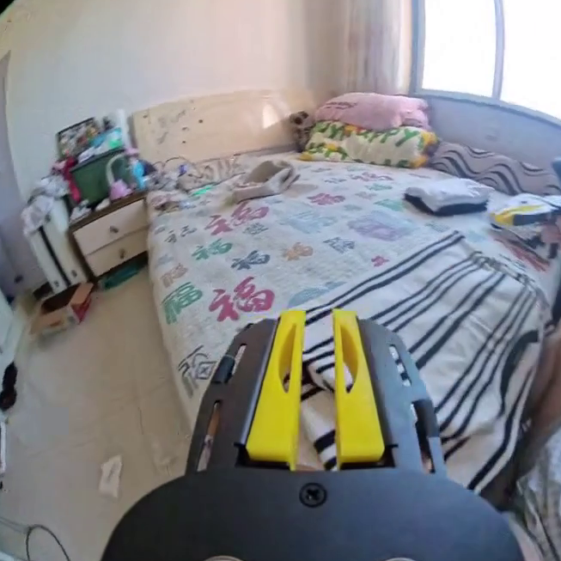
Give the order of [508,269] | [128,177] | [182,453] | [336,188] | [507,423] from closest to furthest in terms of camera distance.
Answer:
[507,423]
[508,269]
[182,453]
[336,188]
[128,177]

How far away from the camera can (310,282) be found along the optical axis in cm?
49.8

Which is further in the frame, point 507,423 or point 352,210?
point 352,210

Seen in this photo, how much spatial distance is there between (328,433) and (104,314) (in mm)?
1652

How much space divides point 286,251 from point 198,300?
0.792ft

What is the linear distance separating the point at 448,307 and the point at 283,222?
0.534m

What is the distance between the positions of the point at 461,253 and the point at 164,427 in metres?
1.144

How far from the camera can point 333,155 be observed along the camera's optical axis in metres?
1.606

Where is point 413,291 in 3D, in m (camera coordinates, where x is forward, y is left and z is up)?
(0.433, -0.265, -0.018)

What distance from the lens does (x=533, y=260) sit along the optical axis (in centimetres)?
45.9

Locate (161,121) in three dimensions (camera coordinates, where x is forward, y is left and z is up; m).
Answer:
(1.701, 1.052, 1.344)

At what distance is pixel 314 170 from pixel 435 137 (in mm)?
1035

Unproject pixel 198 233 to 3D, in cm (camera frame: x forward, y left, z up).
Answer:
(82.0, 28.6, 16.5)

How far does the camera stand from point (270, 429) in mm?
63

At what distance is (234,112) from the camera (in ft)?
6.397

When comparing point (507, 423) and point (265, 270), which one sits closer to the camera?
point (507, 423)

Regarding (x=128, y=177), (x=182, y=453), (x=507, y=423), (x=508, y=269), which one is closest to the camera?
(x=507, y=423)

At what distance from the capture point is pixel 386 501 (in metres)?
0.035

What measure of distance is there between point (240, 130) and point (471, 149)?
191.6cm

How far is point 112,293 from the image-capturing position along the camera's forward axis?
5.022 feet

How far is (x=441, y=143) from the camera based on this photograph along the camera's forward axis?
1.375 m

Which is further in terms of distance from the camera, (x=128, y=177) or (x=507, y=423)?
(x=128, y=177)

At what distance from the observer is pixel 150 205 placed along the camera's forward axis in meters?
1.294
